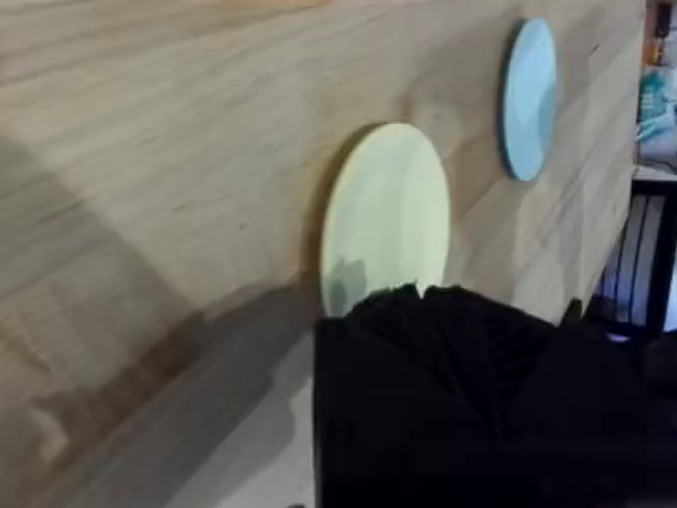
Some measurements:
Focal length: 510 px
the surface at x=643, y=148 to the surface at x=13, y=61 dist	94.8 inches
depth at the surface at x=643, y=148	83.4 inches
extra camera distance the surface at x=200, y=76 compared to the surface at x=13, y=61	1.7 inches
distance from the surface at x=200, y=76 to the surface at x=246, y=150	1.1 inches
viewer distance to the surface at x=246, y=150	6.6 inches
the surface at x=542, y=258 distance to camera	19.9 inches
the surface at x=546, y=115 distance from lens	16.7 inches
est. distance the surface at x=342, y=124 to the surface at x=546, y=115	10.9 inches
